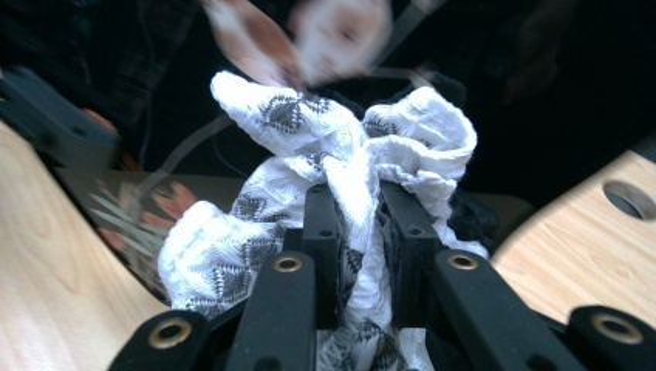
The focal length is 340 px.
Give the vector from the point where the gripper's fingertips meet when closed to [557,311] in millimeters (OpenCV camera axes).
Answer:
(149, 77, 115)

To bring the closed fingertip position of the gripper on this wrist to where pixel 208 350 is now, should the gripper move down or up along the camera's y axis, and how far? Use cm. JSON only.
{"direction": "down", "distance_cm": 2.0}

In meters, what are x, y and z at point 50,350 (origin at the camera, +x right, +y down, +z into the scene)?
(-0.144, 0.086, 0.174)

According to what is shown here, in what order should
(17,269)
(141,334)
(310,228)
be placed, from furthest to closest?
(17,269) → (310,228) → (141,334)

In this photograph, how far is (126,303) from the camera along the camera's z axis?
19.4cm

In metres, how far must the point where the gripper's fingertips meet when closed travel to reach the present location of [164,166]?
0.076

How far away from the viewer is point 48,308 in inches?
7.34

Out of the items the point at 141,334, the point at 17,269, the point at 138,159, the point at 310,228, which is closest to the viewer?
the point at 141,334

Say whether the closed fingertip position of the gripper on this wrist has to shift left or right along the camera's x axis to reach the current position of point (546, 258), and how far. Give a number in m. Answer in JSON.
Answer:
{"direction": "right", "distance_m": 0.159}

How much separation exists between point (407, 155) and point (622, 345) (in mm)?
56

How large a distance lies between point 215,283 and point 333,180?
0.135ft

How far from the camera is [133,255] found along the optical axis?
0.175 m

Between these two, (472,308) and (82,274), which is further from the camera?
(82,274)

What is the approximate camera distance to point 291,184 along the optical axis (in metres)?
0.097

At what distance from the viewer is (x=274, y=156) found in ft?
0.310

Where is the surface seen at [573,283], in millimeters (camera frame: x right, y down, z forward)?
(180, 71, 243)

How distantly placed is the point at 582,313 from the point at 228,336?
64 mm

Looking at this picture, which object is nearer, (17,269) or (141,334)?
(141,334)

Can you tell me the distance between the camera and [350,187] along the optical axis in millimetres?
89

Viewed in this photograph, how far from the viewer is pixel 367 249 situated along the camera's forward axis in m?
0.085

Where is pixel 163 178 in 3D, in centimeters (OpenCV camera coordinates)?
(-6.5, -0.3, 13.4)

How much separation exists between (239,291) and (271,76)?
5.6 cm

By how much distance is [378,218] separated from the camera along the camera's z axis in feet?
0.295

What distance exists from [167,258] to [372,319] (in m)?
0.057

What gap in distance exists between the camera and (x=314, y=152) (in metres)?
0.093

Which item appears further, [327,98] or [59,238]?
[59,238]

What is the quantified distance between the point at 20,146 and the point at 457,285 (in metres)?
0.327
